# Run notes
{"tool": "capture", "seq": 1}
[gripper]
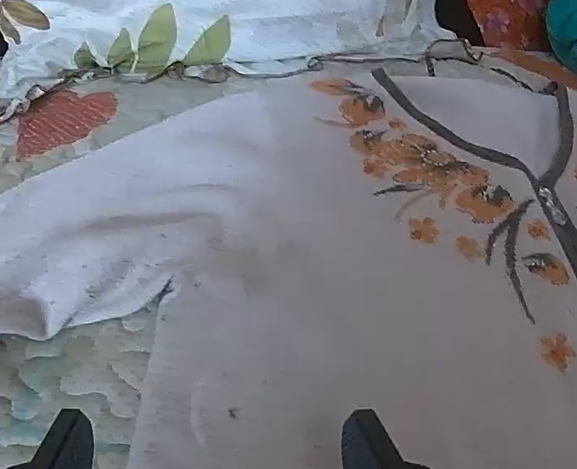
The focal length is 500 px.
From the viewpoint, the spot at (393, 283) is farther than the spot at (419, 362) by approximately 3.3 cm.
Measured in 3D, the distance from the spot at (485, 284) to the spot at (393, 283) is 4.7 cm.
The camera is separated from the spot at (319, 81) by 37.1 cm.
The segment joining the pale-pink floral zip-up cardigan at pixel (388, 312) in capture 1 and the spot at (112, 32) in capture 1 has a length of 31.2 cm.
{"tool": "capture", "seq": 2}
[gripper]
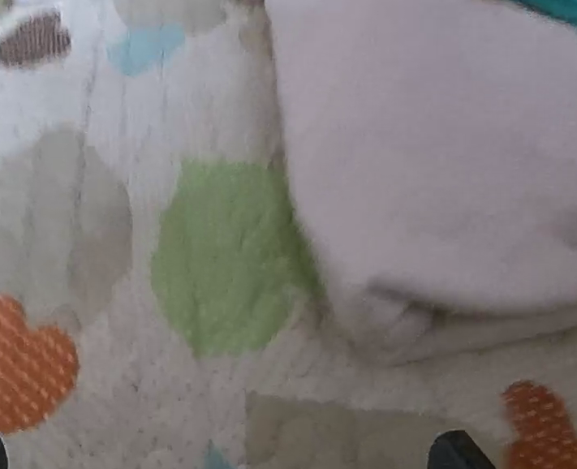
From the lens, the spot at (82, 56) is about 28.5 cm away.
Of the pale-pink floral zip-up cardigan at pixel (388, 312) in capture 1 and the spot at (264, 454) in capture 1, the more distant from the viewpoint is the pale-pink floral zip-up cardigan at pixel (388, 312) in capture 1.
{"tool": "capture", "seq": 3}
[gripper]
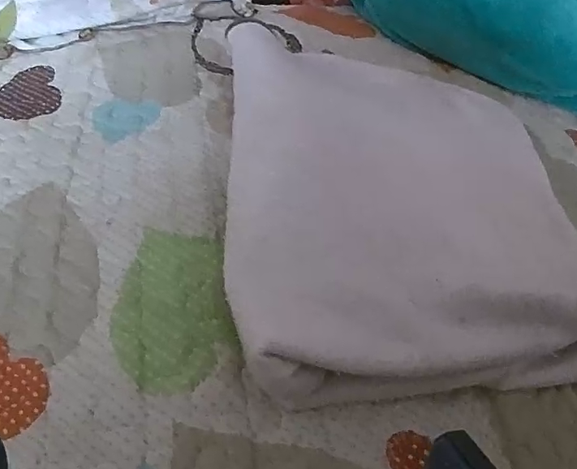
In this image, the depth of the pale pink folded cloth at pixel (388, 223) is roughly 22.2 cm.
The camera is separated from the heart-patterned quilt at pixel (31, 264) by 23.2 cm.
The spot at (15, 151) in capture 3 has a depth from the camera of 29.8 cm.
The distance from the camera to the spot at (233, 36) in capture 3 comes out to 33.6 cm.
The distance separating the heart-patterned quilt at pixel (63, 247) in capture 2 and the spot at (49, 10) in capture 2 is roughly 25.2 cm.
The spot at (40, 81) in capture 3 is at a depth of 35.5 cm.
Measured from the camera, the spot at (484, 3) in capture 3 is 37.2 cm away.
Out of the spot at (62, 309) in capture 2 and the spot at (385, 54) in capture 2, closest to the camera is the spot at (62, 309) in capture 2.
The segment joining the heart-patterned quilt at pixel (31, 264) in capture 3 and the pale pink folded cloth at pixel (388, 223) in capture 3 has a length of 17.8 cm.
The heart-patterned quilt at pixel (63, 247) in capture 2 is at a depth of 18.2 cm.
